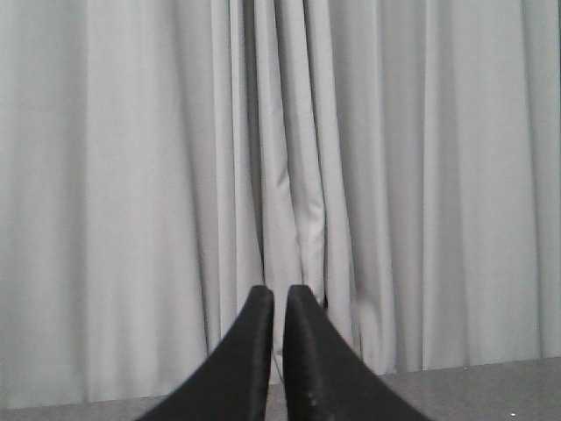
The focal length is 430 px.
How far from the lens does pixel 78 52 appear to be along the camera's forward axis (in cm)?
69.0

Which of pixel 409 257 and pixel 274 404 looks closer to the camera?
pixel 274 404

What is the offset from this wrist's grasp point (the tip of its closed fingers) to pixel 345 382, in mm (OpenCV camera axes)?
(11, -2, -45)

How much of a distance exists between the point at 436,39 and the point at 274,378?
0.653 m

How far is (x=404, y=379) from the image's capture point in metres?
0.746

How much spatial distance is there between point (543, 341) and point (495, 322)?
0.113m

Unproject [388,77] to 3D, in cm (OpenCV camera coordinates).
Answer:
(19.3, -20.6, 77.7)

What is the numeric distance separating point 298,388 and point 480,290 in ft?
2.755

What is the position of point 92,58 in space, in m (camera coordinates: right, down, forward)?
(-0.301, -0.215, 0.696)

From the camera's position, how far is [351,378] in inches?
2.88

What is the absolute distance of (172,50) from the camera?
69.0cm

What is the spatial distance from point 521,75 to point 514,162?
0.515ft

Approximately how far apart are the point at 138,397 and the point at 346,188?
18.92 inches

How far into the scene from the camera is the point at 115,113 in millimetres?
695

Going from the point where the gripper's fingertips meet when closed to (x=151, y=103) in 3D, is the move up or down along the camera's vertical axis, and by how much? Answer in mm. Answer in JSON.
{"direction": "up", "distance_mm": 172}

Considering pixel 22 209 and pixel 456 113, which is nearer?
pixel 22 209

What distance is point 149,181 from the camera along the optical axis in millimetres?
678

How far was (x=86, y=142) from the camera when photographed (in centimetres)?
70.2

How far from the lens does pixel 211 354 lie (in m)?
0.080

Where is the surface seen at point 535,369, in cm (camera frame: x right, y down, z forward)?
(45.3, 31.5, 77.8)

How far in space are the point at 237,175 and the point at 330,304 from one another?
272mm

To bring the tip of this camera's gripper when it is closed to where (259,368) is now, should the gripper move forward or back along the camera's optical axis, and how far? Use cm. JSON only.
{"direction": "back", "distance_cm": 4.1}

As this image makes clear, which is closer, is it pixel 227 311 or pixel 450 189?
pixel 227 311

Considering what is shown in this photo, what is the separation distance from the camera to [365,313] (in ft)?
2.569

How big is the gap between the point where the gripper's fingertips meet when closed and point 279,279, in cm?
61.6
